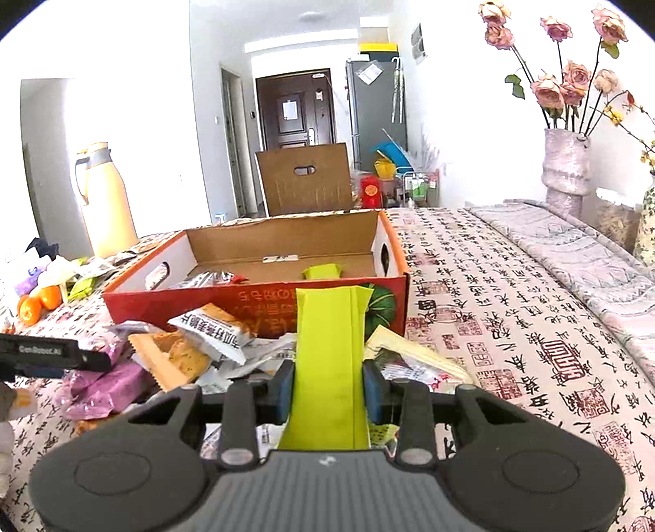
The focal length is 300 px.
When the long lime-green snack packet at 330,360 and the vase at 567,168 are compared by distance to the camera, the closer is the long lime-green snack packet.
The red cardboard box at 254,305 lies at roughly 26 centimeters from the camera.
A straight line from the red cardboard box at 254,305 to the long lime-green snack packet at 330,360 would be 15 centimeters long.
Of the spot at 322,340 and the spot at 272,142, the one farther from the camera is the spot at 272,142.
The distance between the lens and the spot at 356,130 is 274 centimeters.
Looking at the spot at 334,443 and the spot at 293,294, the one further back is the spot at 293,294.
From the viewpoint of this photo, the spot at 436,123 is 176 centimeters away.
